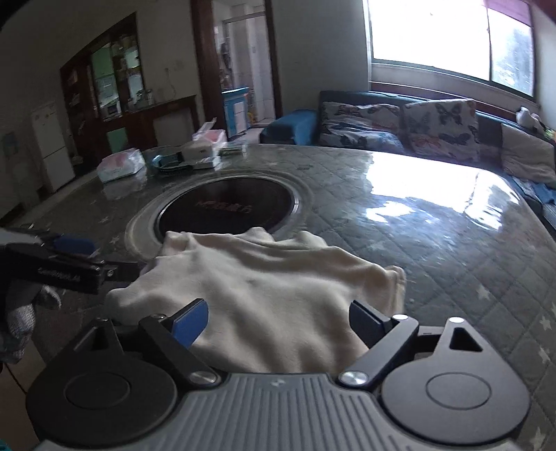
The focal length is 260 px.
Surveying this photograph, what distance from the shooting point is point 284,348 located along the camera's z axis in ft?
0.58

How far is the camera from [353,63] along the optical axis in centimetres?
167.8

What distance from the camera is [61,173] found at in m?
3.01

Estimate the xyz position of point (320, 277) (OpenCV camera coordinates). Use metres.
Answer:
(0.039, 0.034, 0.235)

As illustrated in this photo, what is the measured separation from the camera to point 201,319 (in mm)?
120

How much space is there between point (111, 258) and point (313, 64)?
2171 millimetres

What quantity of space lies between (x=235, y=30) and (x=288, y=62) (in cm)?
262.8

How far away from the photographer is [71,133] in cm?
324.2

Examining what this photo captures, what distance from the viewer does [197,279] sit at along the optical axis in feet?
0.78

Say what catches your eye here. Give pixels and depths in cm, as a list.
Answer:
- cream garment (264, 288): 22.8 cm
- table (434, 250): 27.7 cm

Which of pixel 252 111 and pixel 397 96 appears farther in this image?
pixel 252 111

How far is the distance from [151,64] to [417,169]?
121.11 inches

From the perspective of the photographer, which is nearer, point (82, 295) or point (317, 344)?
point (317, 344)

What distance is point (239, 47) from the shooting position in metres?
3.48

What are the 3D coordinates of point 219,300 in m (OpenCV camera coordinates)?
(-0.051, 0.051, 0.215)

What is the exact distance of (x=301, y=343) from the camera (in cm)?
17.6

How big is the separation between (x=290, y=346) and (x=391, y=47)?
118.52 inches

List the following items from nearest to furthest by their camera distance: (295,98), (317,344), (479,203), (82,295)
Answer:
(317,344) → (82,295) → (479,203) → (295,98)
